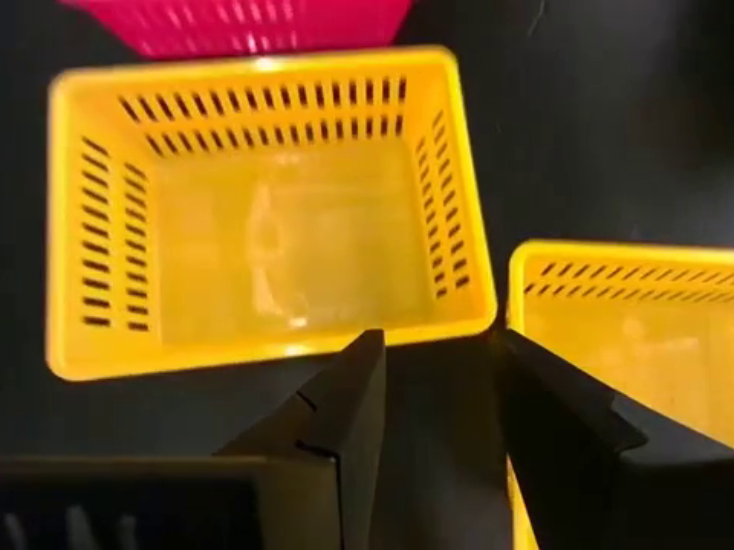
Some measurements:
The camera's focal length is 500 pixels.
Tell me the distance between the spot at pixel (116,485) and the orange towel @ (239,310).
I can't find the orange towel in this picture.
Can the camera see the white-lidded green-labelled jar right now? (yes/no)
No
At which pixel can you see a yellow basket, and how far away, in cm?
(262,207), 24.0 cm
